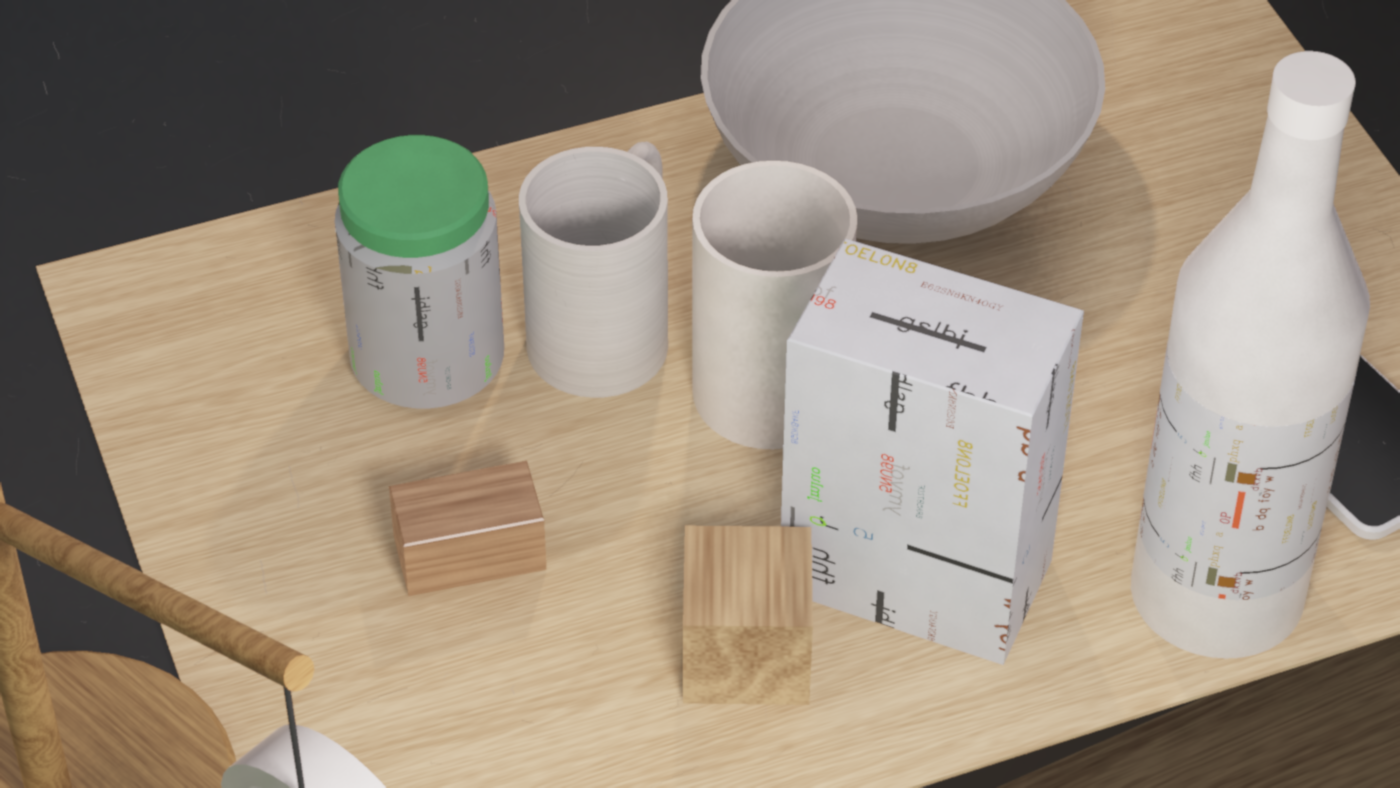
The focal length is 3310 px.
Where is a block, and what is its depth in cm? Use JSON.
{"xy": [468, 528], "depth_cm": 142.4}
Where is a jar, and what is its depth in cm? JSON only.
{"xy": [420, 271], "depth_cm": 144.5}
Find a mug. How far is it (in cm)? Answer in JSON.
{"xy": [596, 290], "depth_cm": 147.1}
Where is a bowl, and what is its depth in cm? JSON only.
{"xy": [909, 102], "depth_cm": 165.0}
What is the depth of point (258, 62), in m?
1.68
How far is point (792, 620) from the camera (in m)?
1.37
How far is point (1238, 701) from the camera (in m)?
2.23
